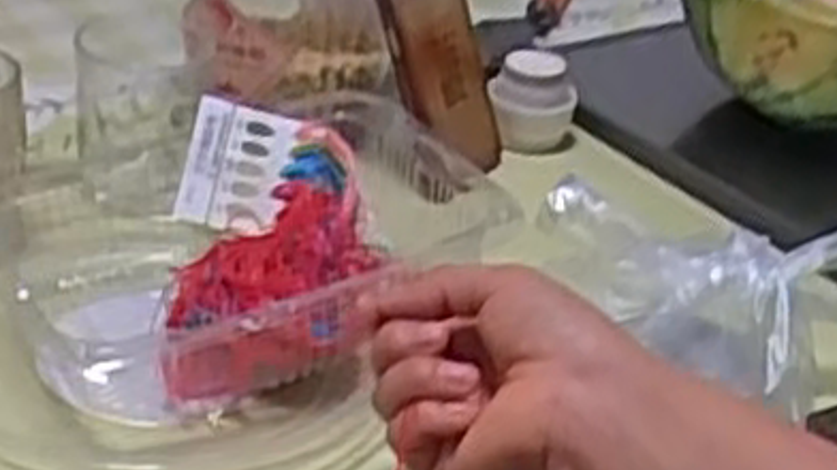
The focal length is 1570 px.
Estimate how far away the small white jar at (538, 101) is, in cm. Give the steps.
Edge pixels: (532, 48), (532, 155)
True span ≈ 6.6 cm
Span in the image = 155 - 48 = 107 px
Depth = focal length * true span / span in the image = 1570 * 6.6 / 107 = 96.8 cm
